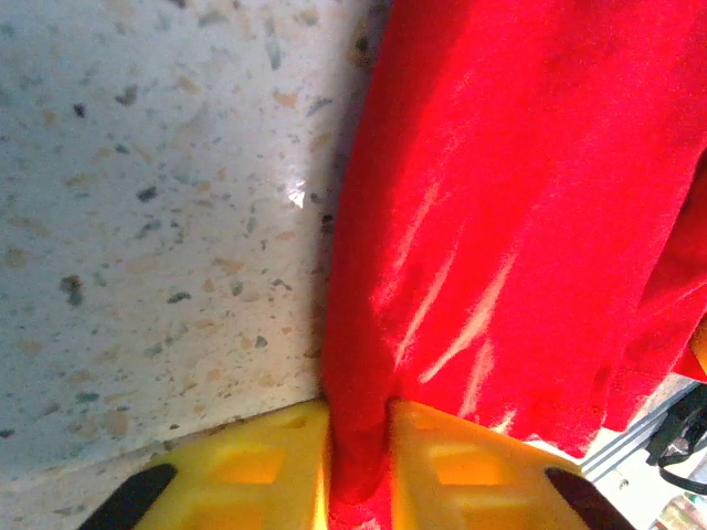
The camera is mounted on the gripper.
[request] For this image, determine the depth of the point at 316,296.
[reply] roughly 74 mm
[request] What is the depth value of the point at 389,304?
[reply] roughly 75 mm
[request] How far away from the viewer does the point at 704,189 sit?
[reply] roughly 121 mm
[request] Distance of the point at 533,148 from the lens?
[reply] roughly 78 mm
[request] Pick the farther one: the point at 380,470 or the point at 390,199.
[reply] the point at 380,470
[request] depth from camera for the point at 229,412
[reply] roughly 76 mm
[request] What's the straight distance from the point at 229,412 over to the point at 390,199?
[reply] roughly 47 mm
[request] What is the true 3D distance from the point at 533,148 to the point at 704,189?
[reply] roughly 79 mm
